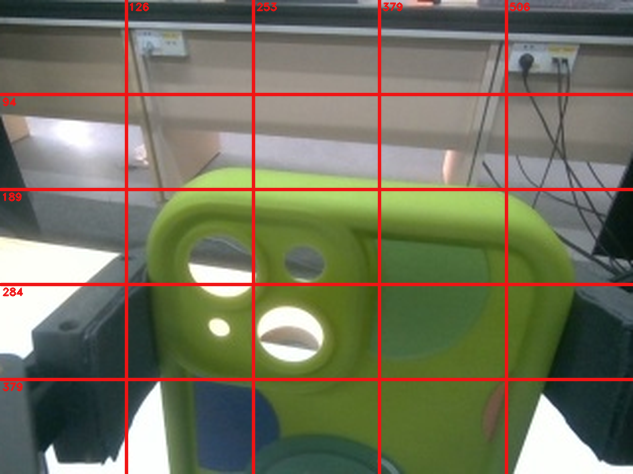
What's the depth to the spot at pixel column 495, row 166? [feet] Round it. Around 6ft
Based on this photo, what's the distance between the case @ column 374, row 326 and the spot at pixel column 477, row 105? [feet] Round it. Around 5ft
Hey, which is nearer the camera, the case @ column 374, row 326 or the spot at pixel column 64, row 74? The case @ column 374, row 326
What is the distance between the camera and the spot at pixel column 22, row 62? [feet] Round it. Around 5ft
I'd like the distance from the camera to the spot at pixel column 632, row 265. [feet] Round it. Around 4ft
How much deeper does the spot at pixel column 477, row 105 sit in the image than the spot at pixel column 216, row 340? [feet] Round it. Around 4ft
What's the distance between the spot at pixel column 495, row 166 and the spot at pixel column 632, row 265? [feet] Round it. Around 2ft
